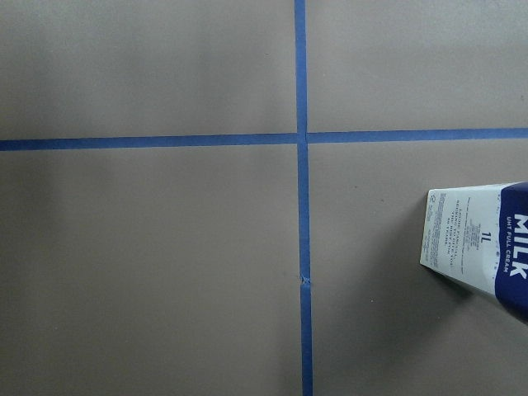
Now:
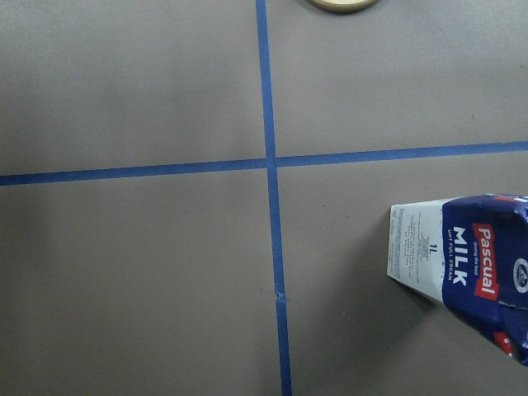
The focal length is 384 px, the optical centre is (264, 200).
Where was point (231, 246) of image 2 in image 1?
[255, 226]
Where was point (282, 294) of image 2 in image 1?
[307, 278]
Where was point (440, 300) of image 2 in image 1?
[491, 293]
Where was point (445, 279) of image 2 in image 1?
[499, 270]
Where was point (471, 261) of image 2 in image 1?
out of view
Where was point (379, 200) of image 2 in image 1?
[416, 184]
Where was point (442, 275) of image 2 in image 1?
[496, 267]
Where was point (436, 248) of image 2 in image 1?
[489, 237]
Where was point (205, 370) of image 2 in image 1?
[222, 355]
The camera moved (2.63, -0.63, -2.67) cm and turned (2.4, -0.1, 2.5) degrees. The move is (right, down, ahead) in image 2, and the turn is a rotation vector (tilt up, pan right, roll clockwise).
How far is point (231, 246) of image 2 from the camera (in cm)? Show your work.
In image 1: (255, 226)
Lens distortion: small
Corrected for the turn = (255, 226) rotated by (-2.4, 0.1, -2.5) degrees = (257, 243)
Shift in x = 257 - 231 = 26 px
Pixels from centre = 257 - 264 = -7 px
Depth = (focal length * move right - pixels from centre * move ahead) / shift = (384 * 2.63 - (-7) * (-2.67)) / 26 = (1009.92 - 18.69) / 26 = 991.23 / 26 = 38.1 cm
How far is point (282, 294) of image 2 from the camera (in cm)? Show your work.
In image 1: (307, 278)
Lens distortion: small
Corrected for the turn = (307, 278) rotated by (-2.4, 0.1, -2.5) degrees = (312, 293)
Shift in x = 312 - 282 = 30 px
Pixels from centre = 312 - 264 = 48 px
Depth = (focal length * move right - pixels from centre * move ahead) / shift = (384 * 2.63 - 48 * (-2.67)) / 30 = (1009.92 - (-128.16)) / 30 = 1138.08 / 30 = 37.9 cm
